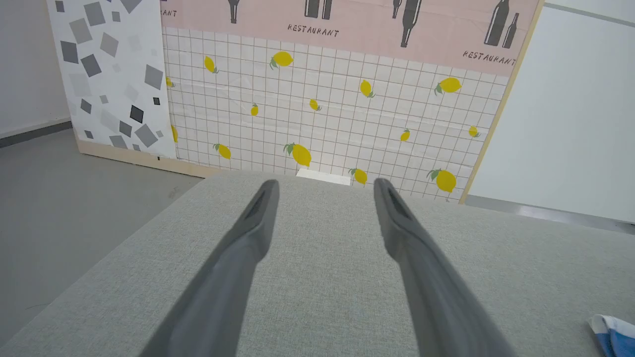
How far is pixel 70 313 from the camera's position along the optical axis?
21.2cm

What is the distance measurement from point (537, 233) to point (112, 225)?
1139 millimetres

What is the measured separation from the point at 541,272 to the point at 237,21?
988 mm

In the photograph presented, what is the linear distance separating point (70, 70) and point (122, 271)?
1.203 m

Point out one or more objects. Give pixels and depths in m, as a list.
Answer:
- lemon-patterned tiled wall (322, 113): 0.903 m

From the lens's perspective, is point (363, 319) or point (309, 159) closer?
point (363, 319)

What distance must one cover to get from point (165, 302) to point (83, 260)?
2.304ft

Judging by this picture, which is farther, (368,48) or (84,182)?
(84,182)

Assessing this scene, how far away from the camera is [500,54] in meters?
0.748

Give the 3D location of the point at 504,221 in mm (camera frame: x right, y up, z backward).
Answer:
(336, -94, -421)

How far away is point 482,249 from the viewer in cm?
33.1

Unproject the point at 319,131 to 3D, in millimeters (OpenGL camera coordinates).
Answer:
(15, 147, -932)

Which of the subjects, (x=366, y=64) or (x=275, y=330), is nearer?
(x=275, y=330)

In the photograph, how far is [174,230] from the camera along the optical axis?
1.056 ft

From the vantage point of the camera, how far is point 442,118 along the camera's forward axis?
2.781 feet

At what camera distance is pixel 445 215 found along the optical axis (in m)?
0.408

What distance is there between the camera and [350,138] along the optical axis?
3.034 ft

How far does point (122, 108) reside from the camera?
100.7 centimetres
